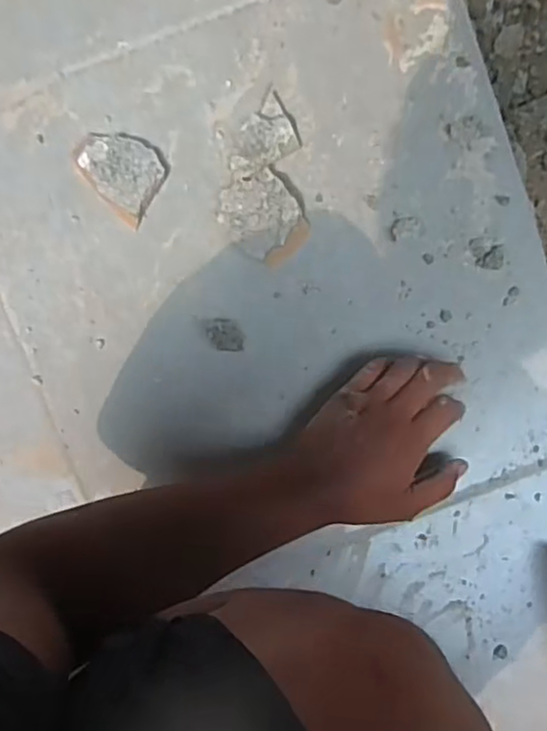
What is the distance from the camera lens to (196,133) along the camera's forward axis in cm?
53.9

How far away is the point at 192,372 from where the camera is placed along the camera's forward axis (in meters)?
0.531

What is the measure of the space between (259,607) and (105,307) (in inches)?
13.75

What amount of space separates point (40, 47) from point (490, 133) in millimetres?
339

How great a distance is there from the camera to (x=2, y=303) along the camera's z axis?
53.9 centimetres

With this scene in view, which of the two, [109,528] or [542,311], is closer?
[109,528]

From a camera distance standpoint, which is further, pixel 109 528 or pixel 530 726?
pixel 530 726

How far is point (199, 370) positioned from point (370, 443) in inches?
5.97

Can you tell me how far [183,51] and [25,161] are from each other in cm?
14.3

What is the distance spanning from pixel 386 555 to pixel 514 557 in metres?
0.107

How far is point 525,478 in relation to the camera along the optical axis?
52.3 cm

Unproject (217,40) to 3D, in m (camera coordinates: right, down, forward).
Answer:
(-0.039, -0.233, 0.539)

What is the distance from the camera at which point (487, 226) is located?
1.728ft

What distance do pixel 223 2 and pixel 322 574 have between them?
1.439ft

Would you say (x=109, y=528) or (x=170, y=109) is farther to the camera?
(x=170, y=109)

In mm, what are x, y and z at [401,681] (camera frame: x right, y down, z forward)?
(39, 97, 191)

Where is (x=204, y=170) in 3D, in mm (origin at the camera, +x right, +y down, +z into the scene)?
(-49, -142, 537)

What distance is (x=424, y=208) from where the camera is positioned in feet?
1.741

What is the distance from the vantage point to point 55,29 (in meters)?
0.543

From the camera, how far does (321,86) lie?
53.6cm

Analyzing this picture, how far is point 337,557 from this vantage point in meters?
0.527
